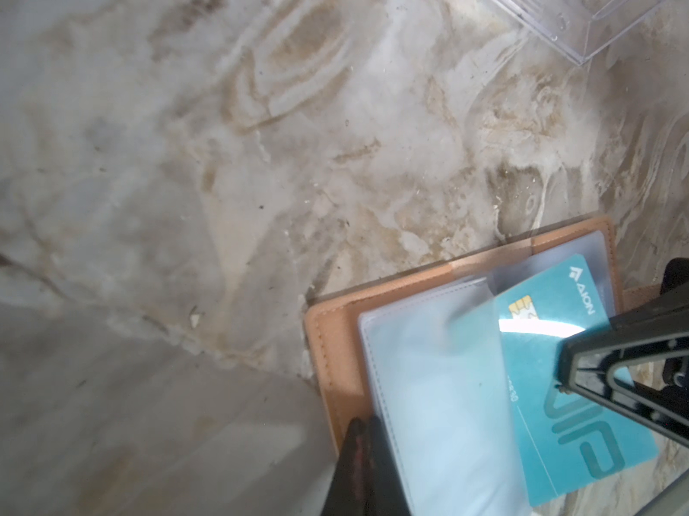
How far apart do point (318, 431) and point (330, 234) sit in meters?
0.061

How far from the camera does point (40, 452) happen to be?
0.240 ft

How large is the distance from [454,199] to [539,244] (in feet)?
0.168

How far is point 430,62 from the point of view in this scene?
0.111 m

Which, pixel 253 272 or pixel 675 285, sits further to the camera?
pixel 675 285

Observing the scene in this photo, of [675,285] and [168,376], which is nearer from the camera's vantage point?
[168,376]

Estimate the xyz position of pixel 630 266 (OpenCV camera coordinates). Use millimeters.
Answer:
(163, 5, 154)

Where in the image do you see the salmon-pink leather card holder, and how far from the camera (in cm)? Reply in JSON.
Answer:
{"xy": [336, 357], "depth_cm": 9.5}

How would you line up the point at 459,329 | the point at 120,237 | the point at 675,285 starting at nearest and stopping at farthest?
the point at 120,237 < the point at 459,329 < the point at 675,285

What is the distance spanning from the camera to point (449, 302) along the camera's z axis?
0.341 ft

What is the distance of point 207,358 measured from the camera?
85 millimetres

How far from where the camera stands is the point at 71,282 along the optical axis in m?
0.076

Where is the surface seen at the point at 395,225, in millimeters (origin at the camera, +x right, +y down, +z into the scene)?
(19, -10, 105)

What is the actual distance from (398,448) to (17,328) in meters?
0.107

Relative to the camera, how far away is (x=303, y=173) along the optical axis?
0.311ft

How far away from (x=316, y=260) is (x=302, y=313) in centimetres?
1.7

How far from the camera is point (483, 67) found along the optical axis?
0.392 feet

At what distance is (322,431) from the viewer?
0.312 ft
